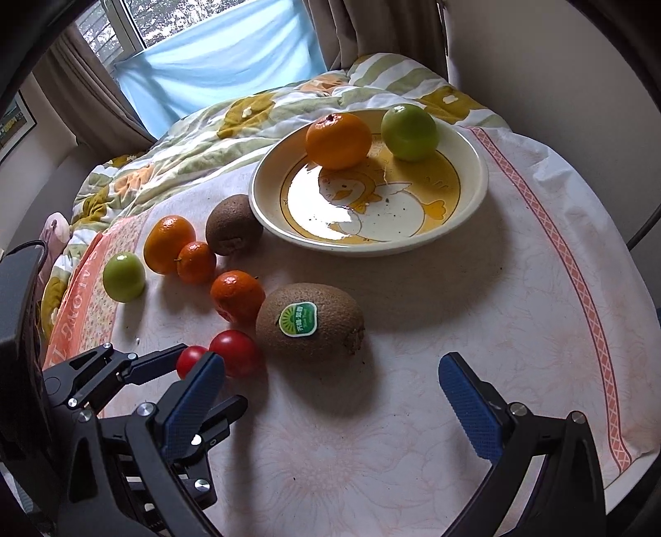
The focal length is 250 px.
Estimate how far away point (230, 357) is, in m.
0.139
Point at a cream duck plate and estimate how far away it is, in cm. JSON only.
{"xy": [471, 153], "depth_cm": 16.8}
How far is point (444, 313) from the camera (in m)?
0.147
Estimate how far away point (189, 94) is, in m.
0.980
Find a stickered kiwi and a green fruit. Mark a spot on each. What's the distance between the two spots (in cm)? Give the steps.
Stickered kiwi: at (310, 321), depth ≈ 12.4 cm
Green fruit: at (409, 131), depth ≈ 17.8 cm
Gap across the image ≈ 16.5 cm
Depth gap = 17.8 - 12.4 = 5.4 cm
Straight-line distance = √(gap across the image² + depth gap²) = √(16.5² + 5.4²) = 17.4 cm
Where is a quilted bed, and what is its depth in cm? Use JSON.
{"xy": [231, 124], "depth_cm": 74.7}
